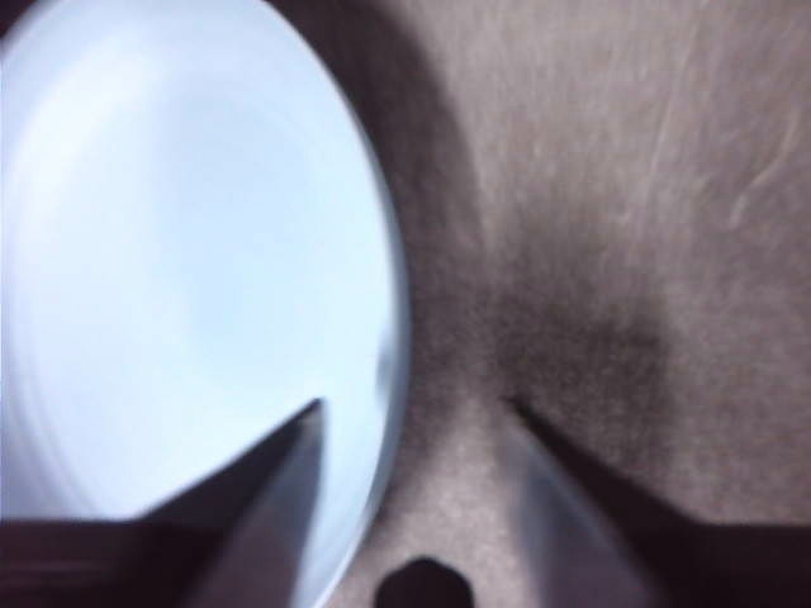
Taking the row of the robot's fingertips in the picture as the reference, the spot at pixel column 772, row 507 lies below it.
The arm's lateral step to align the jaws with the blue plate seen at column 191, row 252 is 75 millimeters to the left.
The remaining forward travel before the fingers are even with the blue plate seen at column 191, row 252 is 71 millimeters.
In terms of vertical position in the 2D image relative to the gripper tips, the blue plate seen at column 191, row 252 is further up.
